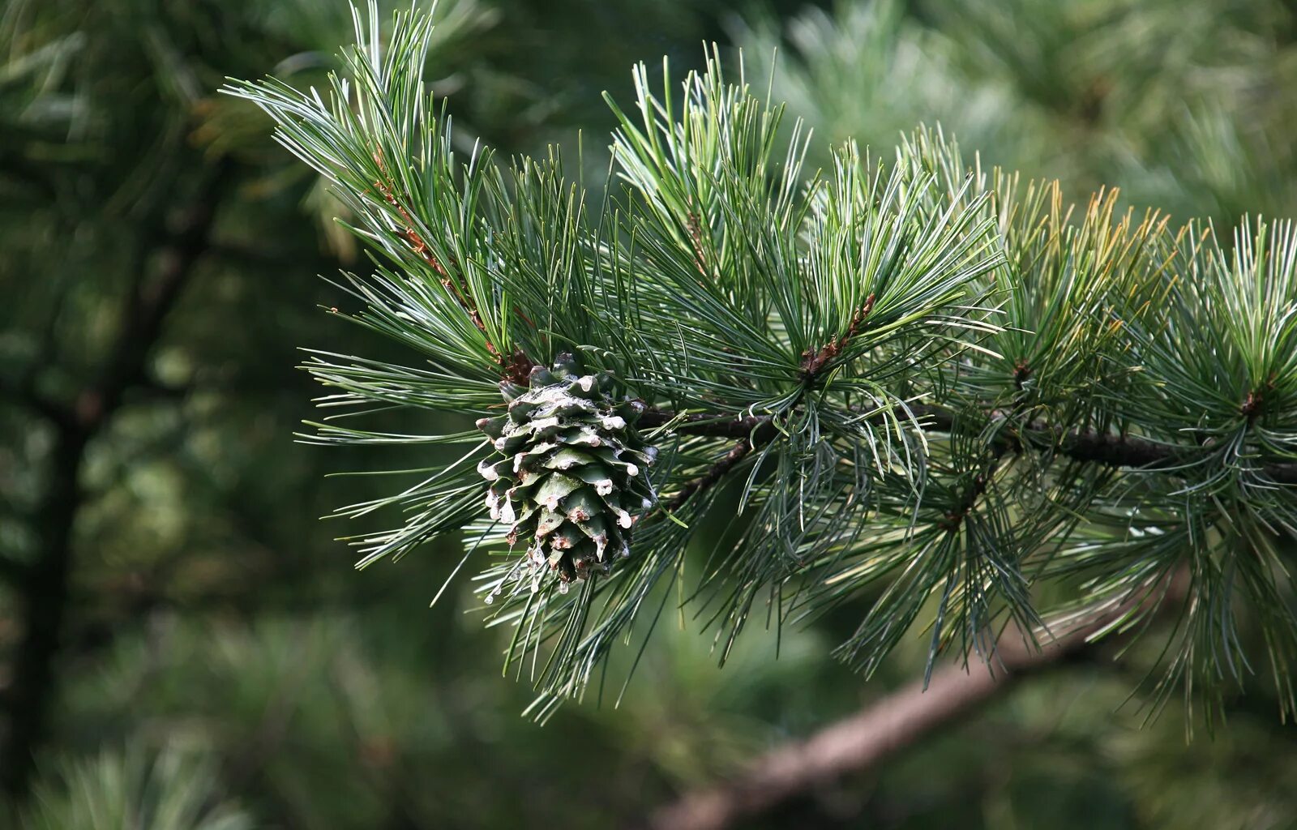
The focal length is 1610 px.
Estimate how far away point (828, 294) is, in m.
0.771
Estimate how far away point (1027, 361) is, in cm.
83.6
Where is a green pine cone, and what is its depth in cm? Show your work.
Position in the image: (568, 468)
Opposite edges: (558, 357), (579, 577)
Span in pixels = sqrt((579 - 558)^2 + (577 - 357)^2) = 221 px
True span: about 10.0 cm
Depth = focal length * true span / span in pixels = 1610 * 10.0 / 221 = 72.9 cm
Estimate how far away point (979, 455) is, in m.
0.834
